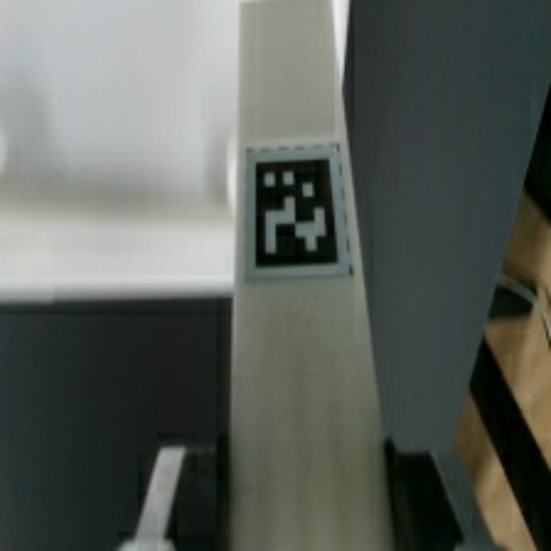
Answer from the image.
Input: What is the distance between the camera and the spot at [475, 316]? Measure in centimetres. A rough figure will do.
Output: about 33 centimetres
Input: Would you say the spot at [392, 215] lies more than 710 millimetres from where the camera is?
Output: no
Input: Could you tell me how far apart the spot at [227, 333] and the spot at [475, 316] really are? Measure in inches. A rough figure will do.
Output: about 8 inches
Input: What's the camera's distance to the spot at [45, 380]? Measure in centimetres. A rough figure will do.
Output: about 29 centimetres
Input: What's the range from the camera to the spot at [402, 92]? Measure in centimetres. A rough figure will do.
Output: about 26 centimetres
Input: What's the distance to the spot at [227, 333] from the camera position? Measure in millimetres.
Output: about 296 millimetres
